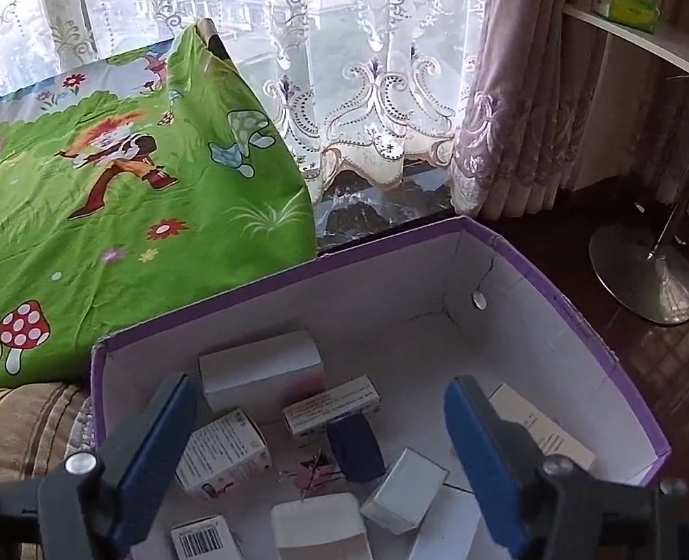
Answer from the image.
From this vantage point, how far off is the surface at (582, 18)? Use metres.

0.688 metres

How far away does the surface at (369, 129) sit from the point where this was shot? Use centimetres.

103.1 centimetres

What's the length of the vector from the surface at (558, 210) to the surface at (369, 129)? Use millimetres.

714 millimetres

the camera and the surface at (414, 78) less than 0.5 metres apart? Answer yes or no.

no

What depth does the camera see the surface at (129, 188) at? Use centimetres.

39.2 centimetres

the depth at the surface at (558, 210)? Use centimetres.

128.9 centimetres

